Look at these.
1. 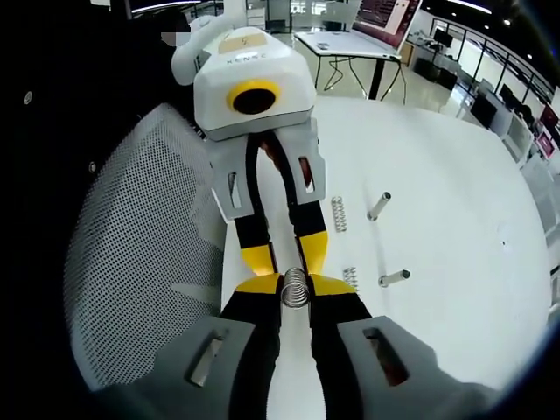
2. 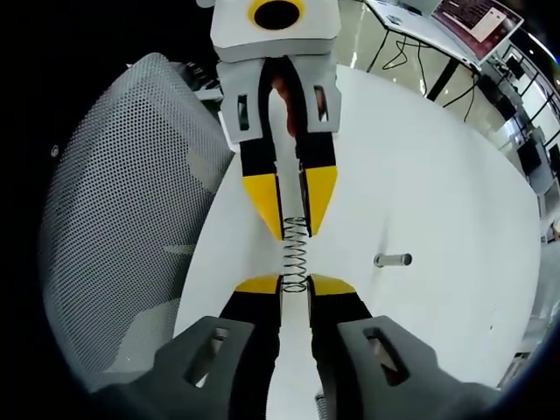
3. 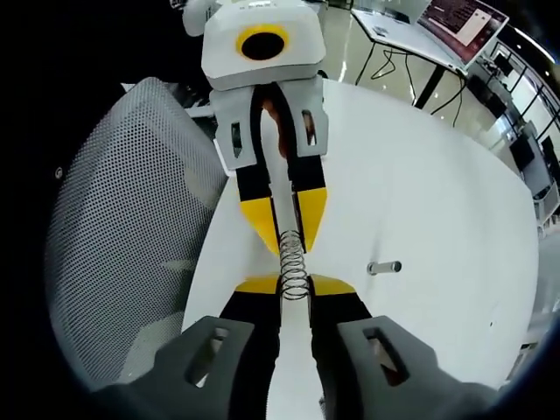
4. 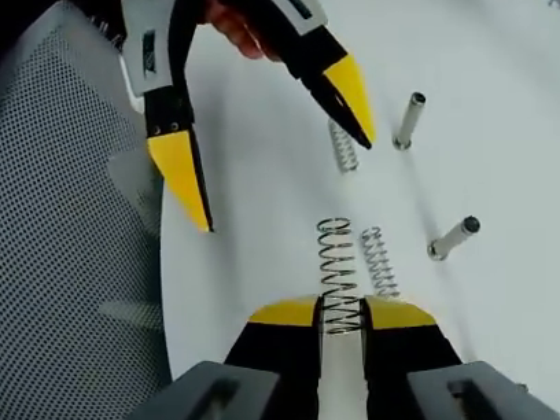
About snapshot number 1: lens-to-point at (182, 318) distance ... 17.1 cm
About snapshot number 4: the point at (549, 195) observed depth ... 20.4 cm
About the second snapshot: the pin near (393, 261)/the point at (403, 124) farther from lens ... the point at (403, 124)
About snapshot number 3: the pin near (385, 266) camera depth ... 17.2 cm
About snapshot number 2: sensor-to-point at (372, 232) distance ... 20.8 cm
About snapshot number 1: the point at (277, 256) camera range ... 24.0 cm
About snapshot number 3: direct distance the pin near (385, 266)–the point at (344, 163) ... 16.6 cm
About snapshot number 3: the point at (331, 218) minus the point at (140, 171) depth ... 8.7 cm
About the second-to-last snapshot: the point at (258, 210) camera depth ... 13.2 cm
